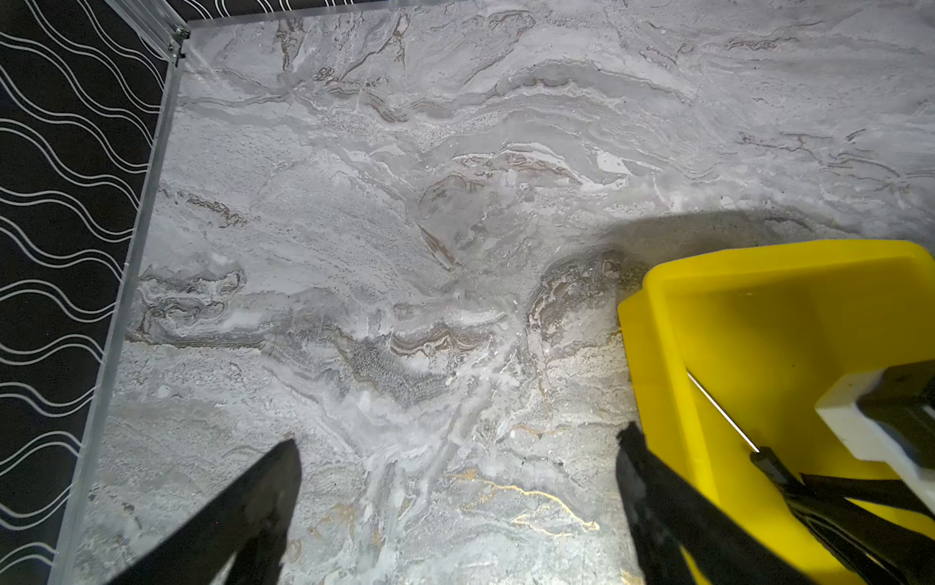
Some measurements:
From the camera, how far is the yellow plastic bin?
~26.9 centimetres
